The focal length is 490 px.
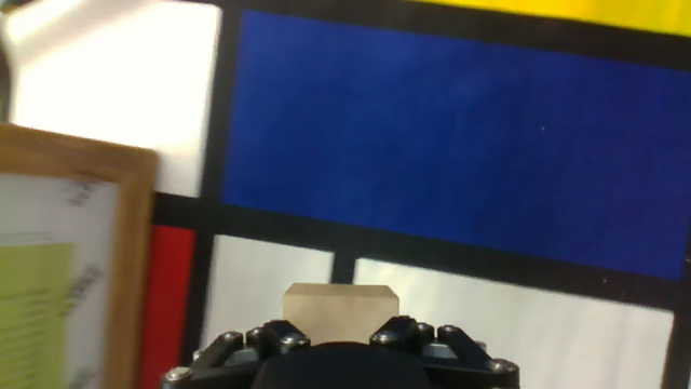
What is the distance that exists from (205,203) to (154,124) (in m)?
0.078

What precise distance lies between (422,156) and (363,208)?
2.48 inches

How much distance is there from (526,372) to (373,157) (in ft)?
0.679

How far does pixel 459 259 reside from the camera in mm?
387

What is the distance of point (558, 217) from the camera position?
38.0 cm

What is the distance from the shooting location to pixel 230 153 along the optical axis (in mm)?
402

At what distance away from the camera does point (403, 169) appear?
15.35 inches

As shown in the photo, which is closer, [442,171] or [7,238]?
[7,238]

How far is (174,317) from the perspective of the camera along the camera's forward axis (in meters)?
0.408

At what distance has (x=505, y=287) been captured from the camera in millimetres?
384

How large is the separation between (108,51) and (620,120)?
0.414 meters

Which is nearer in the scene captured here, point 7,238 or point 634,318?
point 7,238

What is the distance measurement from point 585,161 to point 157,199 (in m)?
0.345

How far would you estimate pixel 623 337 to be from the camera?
0.377m

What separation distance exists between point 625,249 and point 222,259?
0.318 meters

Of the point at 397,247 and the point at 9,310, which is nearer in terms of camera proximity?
the point at 9,310

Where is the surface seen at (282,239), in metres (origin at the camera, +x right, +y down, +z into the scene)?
(-0.054, 0.040, 0.399)

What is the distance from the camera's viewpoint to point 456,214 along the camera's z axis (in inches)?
15.22

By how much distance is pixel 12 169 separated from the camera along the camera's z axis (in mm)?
300

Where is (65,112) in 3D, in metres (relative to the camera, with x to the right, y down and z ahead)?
(-0.239, -0.065, 0.413)

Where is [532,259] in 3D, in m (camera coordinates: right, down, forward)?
(0.144, 0.054, 0.382)
